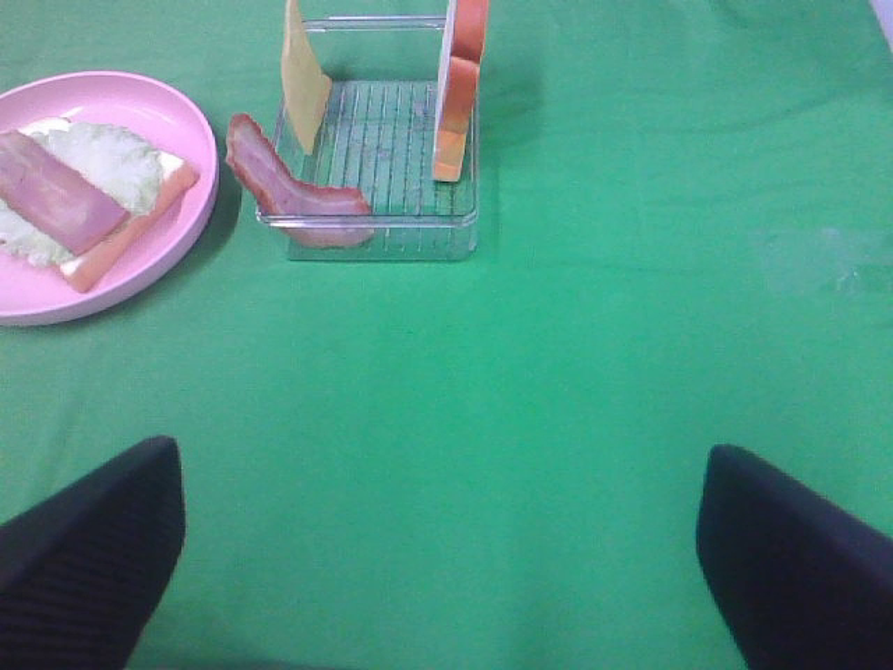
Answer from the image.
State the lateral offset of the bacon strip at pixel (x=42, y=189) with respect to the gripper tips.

left by 24.7 cm

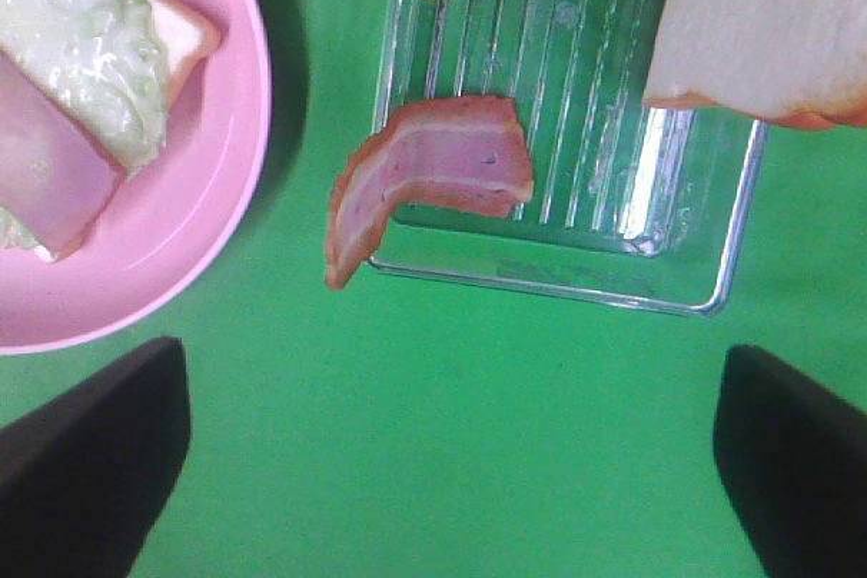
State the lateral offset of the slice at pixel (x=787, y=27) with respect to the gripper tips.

right by 9.3 cm

